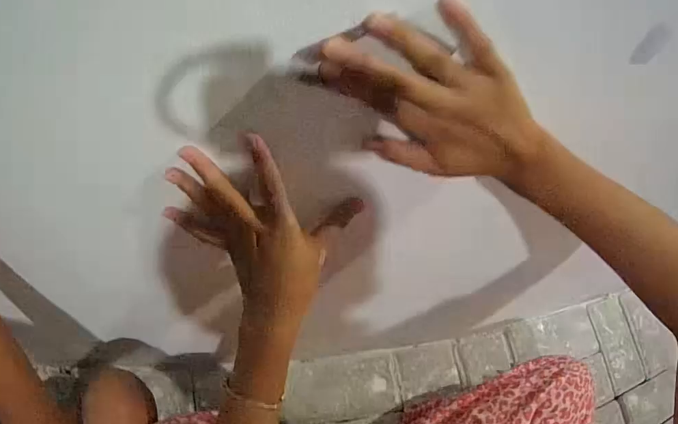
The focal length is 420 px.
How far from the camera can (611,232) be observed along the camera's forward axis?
26.5 cm

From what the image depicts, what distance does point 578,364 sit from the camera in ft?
1.63

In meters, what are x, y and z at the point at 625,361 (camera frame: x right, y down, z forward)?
(0.618, 0.331, 0.708)

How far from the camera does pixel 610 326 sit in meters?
0.74

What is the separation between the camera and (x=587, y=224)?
0.894 ft

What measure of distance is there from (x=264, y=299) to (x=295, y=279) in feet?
0.10

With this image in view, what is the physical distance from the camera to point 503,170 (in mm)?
282

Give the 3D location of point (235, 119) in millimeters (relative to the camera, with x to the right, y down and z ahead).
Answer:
(-68, -60, 263)

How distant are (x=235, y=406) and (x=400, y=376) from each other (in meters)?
0.40

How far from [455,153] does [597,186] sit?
112 millimetres

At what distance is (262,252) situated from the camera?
1.056ft

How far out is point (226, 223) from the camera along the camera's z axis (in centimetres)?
31.8

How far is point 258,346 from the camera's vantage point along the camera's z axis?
328mm

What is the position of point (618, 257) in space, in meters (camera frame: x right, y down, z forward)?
(0.212, 0.038, 0.266)

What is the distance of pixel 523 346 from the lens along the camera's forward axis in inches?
27.70
